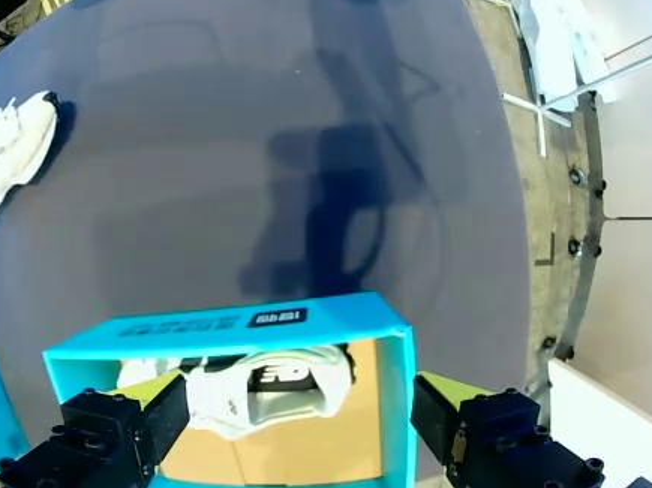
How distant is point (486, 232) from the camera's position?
1.248 feet

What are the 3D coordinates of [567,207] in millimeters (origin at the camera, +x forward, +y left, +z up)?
(1175, -1146, 185)

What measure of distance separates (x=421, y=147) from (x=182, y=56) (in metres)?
0.348

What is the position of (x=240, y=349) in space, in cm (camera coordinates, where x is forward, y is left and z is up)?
(23.3, 6.6, -8.3)

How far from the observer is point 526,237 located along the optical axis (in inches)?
15.16

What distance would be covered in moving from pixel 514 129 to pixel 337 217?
47.99 inches

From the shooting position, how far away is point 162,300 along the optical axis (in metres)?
0.365

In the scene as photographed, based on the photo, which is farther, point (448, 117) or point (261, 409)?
point (448, 117)

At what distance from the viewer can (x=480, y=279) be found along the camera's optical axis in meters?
0.382

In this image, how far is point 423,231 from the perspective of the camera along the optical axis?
1.233ft

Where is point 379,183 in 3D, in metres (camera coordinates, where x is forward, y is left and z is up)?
(0.372, -0.065, 0.073)

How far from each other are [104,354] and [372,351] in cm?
30.2

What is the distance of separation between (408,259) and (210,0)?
0.473 metres

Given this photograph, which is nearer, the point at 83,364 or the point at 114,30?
the point at 83,364

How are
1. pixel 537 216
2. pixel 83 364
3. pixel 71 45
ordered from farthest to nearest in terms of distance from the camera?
1. pixel 537 216
2. pixel 71 45
3. pixel 83 364

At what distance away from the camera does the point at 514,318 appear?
388 millimetres

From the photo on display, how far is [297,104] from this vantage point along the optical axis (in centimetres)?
36.4

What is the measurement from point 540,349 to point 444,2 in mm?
1442

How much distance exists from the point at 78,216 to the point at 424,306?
0.495m

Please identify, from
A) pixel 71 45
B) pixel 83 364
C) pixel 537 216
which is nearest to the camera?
pixel 83 364

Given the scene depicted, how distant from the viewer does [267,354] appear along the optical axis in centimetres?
28.5

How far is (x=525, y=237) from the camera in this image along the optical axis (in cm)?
38.5

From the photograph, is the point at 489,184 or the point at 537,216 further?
the point at 537,216
